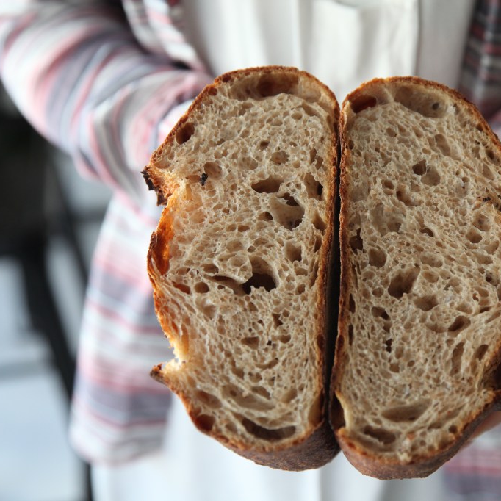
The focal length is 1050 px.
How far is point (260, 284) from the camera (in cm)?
55.2
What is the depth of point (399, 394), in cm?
53.6
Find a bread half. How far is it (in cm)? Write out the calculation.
Location: (249, 262)
Edges: (246, 70), (256, 461)
Size in the image = sqrt((256 - 246)^2 + (461 - 70)^2) = 391 px
True size: about 20.2 cm
Distance from the camera = focal length * true size / size in the image = 1050 * 20.2 / 391 = 54.2 cm
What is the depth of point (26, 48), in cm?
74.4
